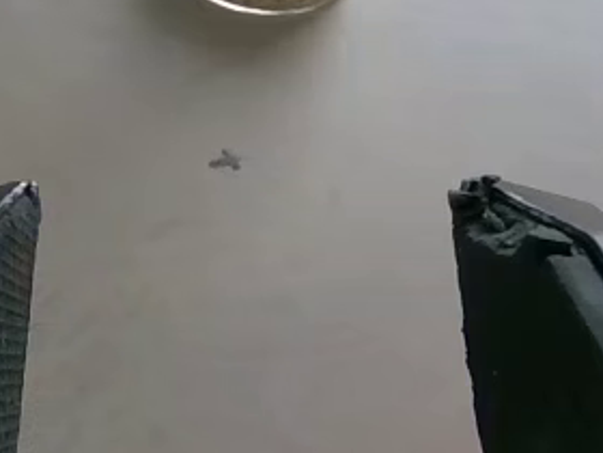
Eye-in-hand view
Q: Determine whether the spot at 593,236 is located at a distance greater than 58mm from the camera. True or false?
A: true
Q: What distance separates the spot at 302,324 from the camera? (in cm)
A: 20.3cm
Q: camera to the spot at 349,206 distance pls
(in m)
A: 0.226m
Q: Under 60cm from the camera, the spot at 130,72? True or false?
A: true
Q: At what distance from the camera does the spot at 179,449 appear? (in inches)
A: 7.1in
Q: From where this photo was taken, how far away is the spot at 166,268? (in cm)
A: 20.5cm
